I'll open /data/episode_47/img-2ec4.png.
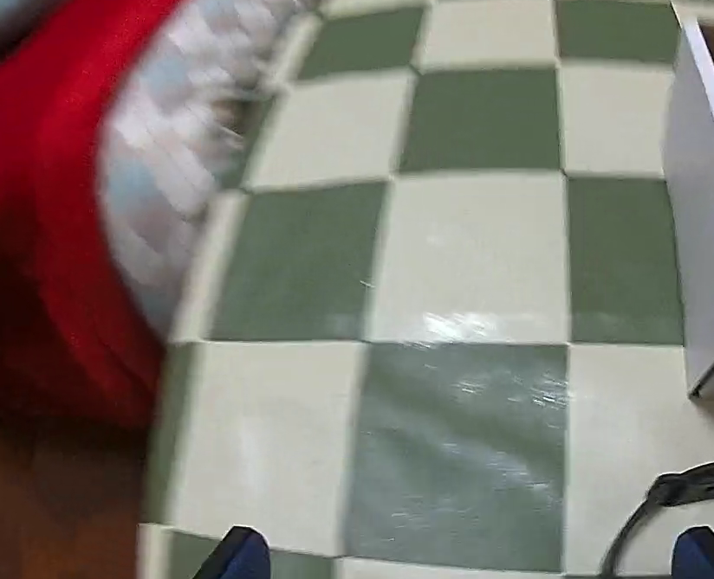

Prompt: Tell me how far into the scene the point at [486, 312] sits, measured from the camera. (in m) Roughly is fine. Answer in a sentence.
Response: In this image, the depth of the point at [486, 312] is roughly 0.19 m.

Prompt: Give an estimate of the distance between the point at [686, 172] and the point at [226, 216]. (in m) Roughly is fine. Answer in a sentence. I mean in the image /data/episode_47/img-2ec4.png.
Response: As the crow flies, the point at [686, 172] to the point at [226, 216] is 0.21 m.

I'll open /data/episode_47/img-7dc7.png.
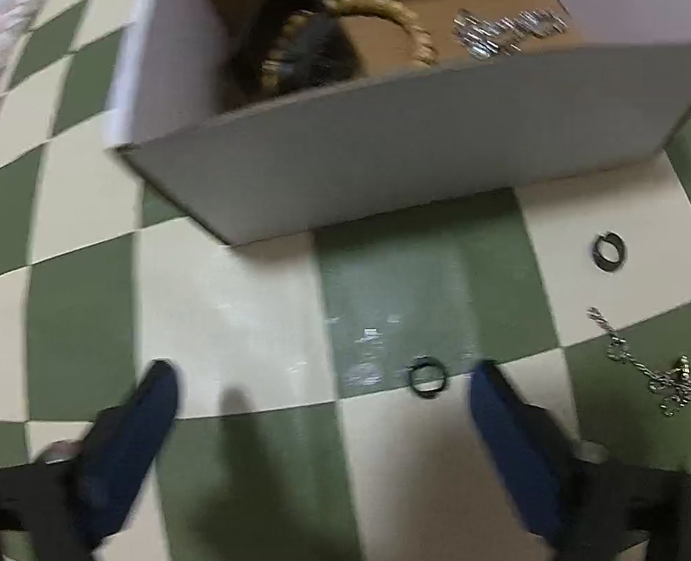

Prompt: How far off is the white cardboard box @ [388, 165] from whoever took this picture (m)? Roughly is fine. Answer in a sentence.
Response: From the lens, the white cardboard box @ [388, 165] is about 0.12 m away.

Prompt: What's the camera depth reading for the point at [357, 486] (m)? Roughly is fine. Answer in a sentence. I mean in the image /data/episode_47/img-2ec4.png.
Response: The camera sees the point at [357, 486] at a depth of 0.18 m.

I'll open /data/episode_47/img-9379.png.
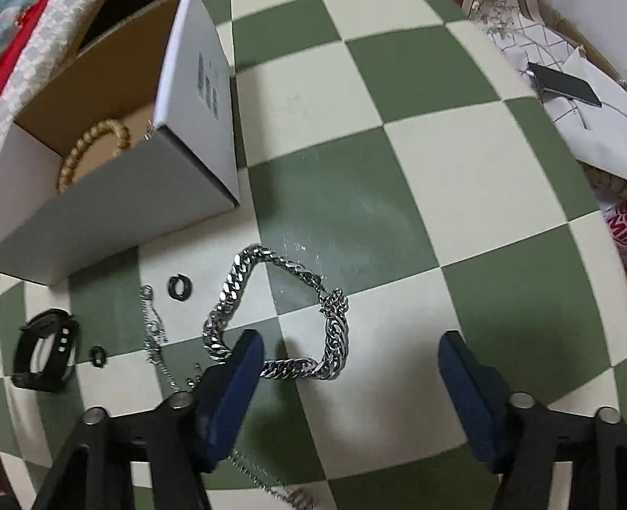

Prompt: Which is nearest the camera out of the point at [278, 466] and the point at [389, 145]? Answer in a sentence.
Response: Out of the point at [278, 466] and the point at [389, 145], closest to the camera is the point at [278, 466].

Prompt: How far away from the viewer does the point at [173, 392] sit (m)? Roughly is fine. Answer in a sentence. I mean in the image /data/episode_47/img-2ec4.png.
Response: Along the camera's viewing axis, the point at [173, 392] is 0.22 m out.

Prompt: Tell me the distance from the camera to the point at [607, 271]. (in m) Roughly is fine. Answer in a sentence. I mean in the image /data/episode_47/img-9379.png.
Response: Along the camera's viewing axis, the point at [607, 271] is 0.11 m out.

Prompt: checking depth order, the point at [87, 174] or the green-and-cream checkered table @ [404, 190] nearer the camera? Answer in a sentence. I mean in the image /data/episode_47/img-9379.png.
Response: Between the point at [87, 174] and the green-and-cream checkered table @ [404, 190], the one that comes first in depth is the point at [87, 174].

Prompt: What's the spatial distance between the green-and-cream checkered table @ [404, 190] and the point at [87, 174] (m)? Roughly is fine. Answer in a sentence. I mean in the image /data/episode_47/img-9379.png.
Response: The point at [87, 174] lies at a distance from the green-and-cream checkered table @ [404, 190] of about 0.14 m.

